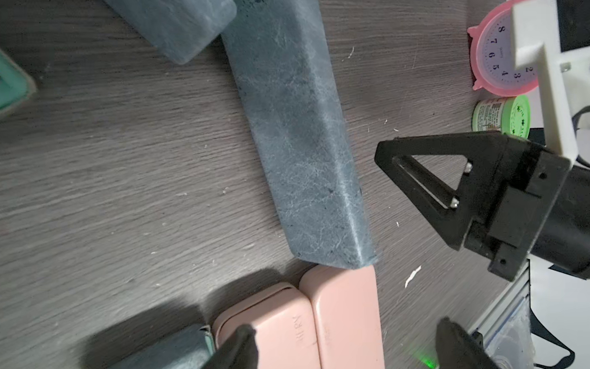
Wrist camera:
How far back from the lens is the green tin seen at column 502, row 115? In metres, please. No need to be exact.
0.33 metres

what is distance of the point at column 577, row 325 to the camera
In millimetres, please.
458 millimetres

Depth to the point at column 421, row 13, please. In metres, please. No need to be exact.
0.30 metres

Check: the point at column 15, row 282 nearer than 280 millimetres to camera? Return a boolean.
true

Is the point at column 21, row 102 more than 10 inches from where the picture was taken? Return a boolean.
false

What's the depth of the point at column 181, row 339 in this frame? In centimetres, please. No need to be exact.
19 centimetres

